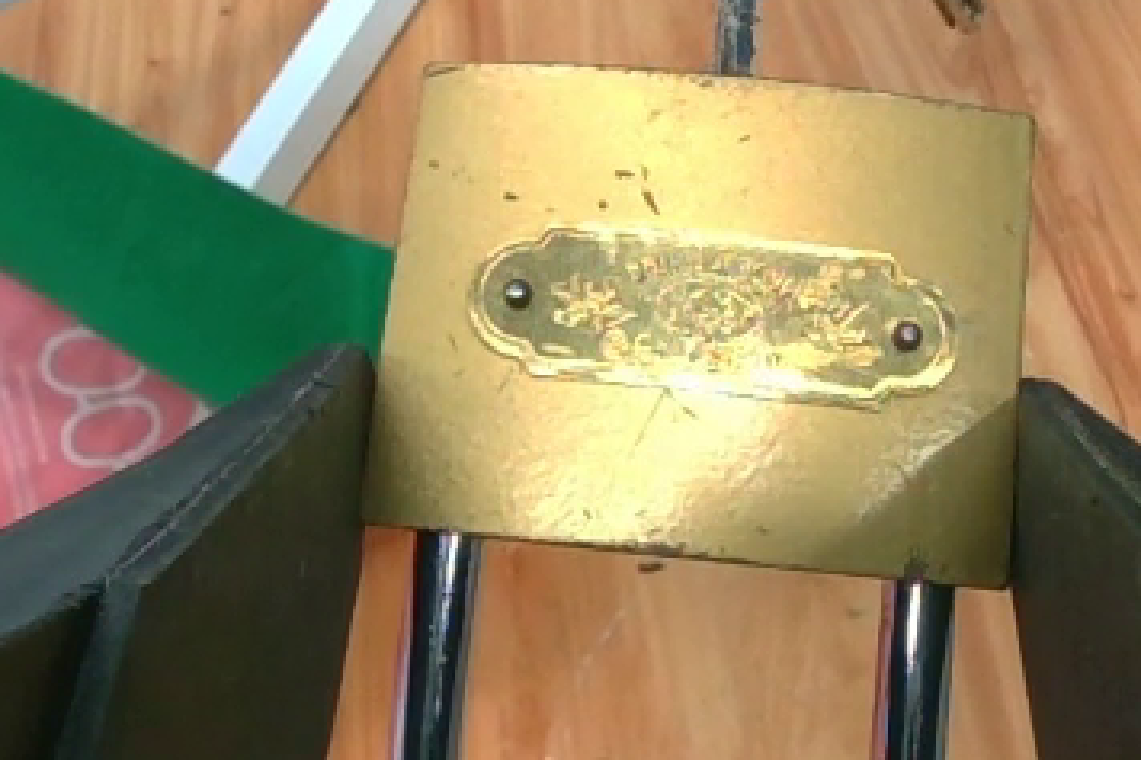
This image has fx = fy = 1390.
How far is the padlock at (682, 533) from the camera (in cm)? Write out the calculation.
True size ~ 6.4 cm
Opposite edges: (368, 515), (1008, 552)
Size in pixels = sqrt((1008 - 368)**2 + (552 - 515)**2) = 641 px
Depth = focal length * true size / size in pixels = 1390 * 6.4 / 641 = 13.9 cm
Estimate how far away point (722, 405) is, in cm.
13.7
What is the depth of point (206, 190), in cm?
31.5
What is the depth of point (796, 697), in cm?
38.6
